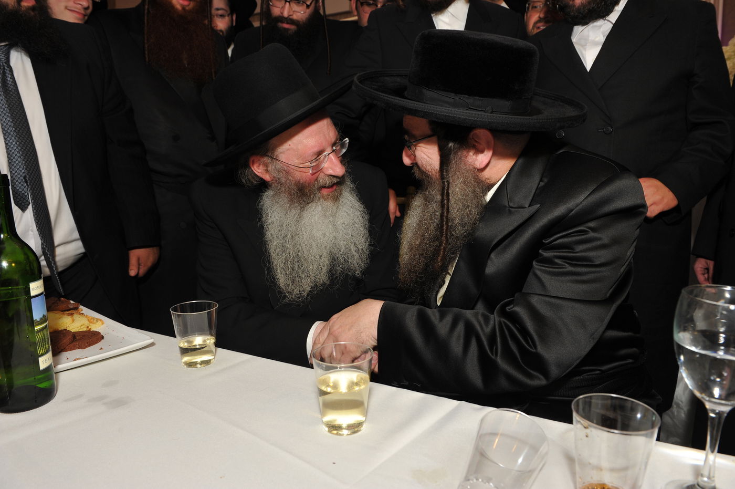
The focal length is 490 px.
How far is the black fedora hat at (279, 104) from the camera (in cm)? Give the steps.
Opposite edges: (207, 164), (352, 77)
Real size ~ 31.5 cm
Size in pixels = sqrt((352 - 207)**2 + (164 - 77)**2) = 169 px
Depth = focal length * real size / size in pixels = 490 * 31.5 / 169 = 91.3 cm
